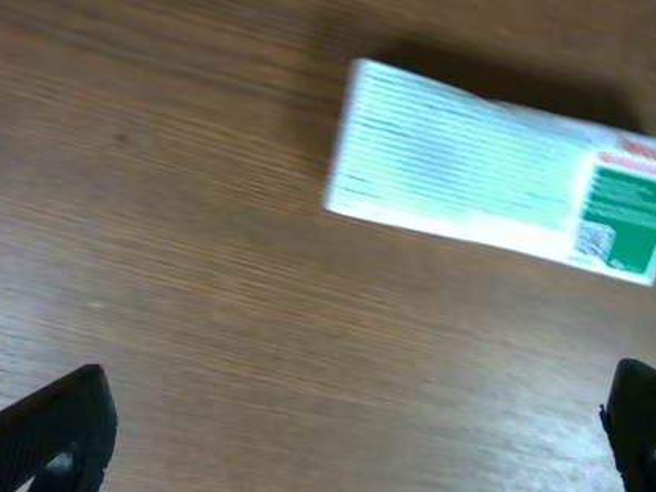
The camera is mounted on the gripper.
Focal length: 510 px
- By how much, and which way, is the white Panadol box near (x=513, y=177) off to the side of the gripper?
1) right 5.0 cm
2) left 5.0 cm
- 1
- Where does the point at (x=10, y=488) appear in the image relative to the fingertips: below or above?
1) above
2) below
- 2
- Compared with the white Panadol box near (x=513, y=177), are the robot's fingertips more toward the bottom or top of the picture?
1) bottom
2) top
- 1
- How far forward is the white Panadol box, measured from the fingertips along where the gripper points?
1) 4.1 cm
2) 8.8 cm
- 2
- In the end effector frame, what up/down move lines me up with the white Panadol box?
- Up 0.7 cm.
